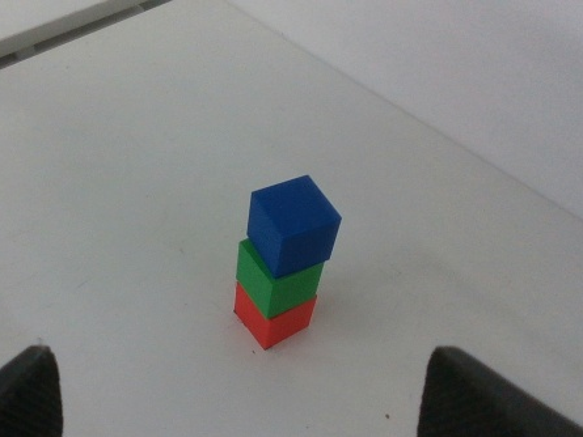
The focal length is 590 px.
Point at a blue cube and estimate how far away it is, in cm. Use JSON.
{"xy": [294, 216], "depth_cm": 42.4}
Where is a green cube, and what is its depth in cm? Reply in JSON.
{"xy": [277, 293], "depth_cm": 46.9}
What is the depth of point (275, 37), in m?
0.828
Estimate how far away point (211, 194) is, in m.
0.643
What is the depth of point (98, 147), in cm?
68.1
